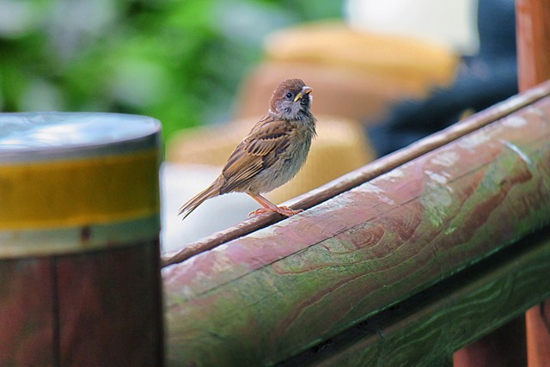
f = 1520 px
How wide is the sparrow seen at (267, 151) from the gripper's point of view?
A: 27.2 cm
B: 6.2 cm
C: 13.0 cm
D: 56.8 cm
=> B: 6.2 cm
